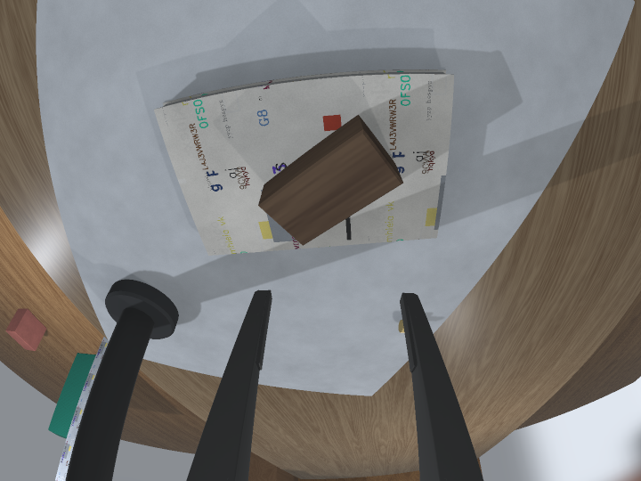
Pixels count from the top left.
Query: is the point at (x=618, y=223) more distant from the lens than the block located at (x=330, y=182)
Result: Yep
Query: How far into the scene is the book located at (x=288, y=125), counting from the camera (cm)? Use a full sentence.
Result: The distance between the lens and the book located at (x=288, y=125) is 19 centimeters.
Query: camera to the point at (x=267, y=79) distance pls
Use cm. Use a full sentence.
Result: The picture puts the point at (x=267, y=79) at a depth of 18 centimeters.
